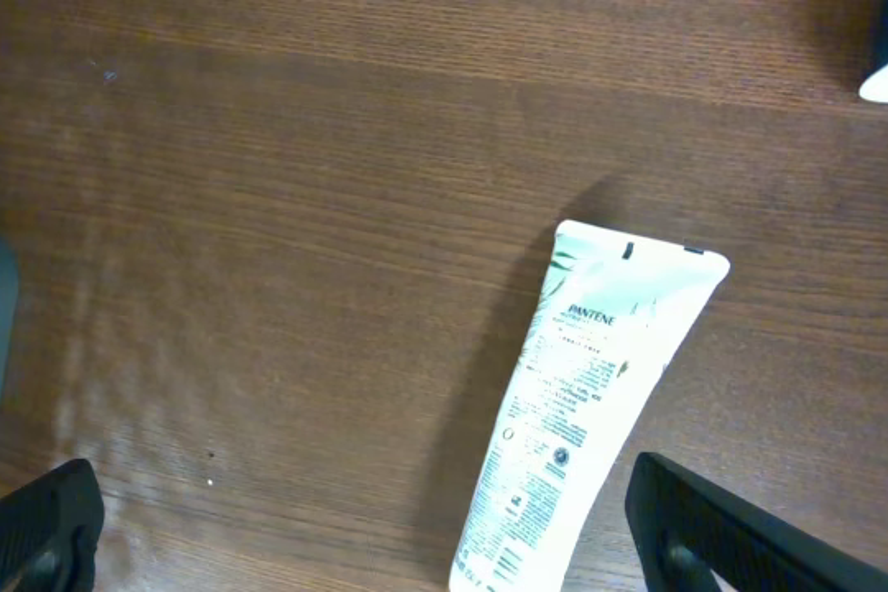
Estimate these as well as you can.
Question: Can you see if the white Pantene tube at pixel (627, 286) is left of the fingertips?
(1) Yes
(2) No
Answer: (2) No

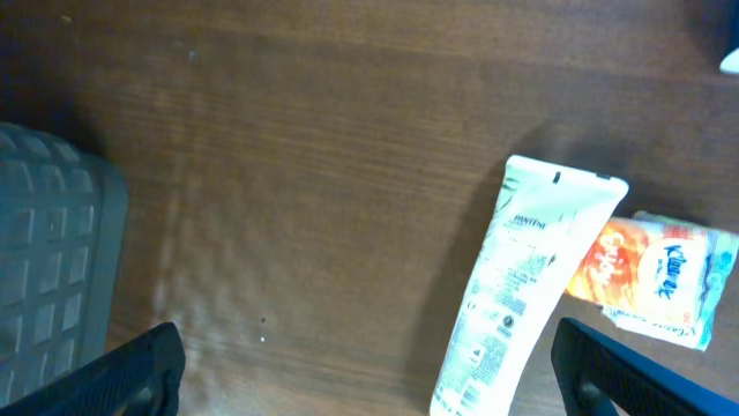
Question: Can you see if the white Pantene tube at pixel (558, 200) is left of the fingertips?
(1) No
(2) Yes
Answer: (1) No

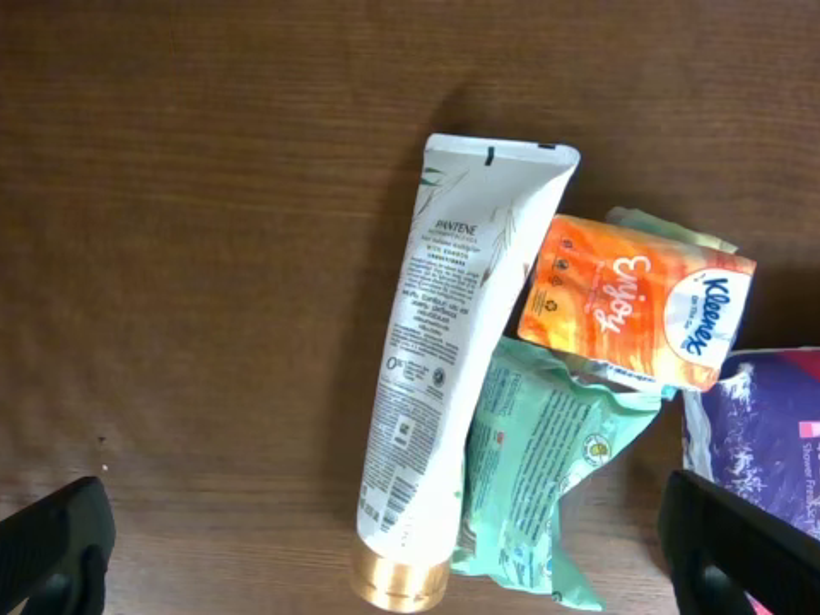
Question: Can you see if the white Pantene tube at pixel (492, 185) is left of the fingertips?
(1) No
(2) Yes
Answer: (1) No

